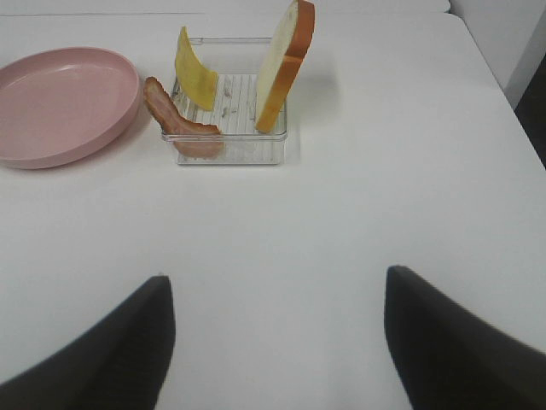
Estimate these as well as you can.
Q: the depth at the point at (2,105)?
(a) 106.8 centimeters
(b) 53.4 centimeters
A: b
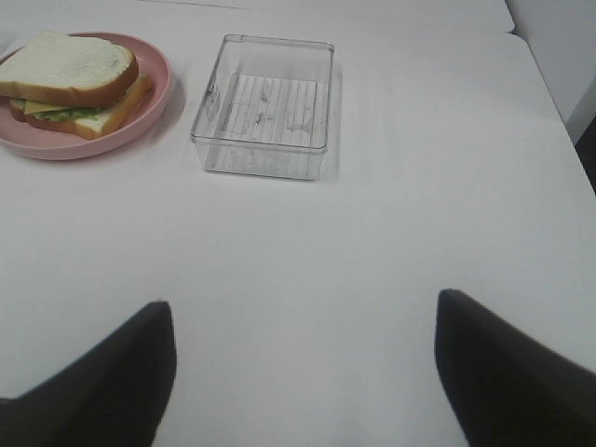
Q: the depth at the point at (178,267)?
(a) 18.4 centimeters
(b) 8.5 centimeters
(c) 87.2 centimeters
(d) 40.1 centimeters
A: d
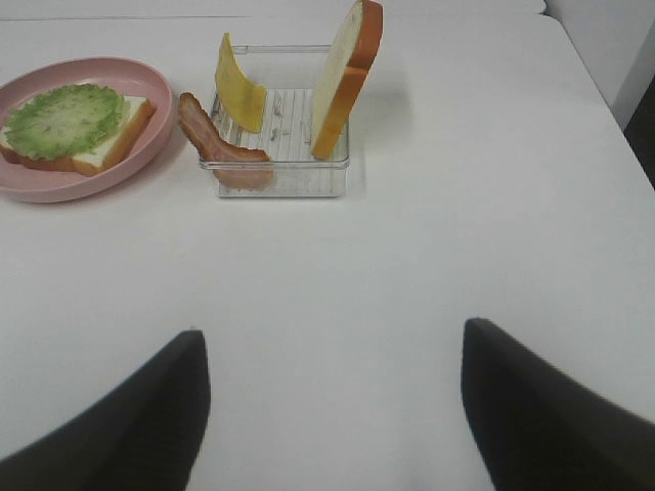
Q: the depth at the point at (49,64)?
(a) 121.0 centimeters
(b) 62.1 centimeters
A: b
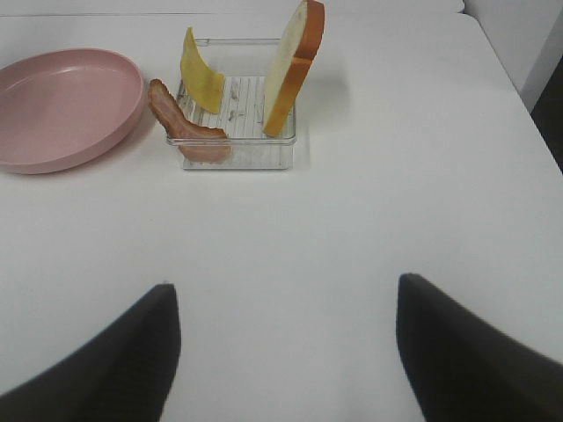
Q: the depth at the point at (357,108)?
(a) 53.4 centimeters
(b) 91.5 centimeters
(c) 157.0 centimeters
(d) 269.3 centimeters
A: a
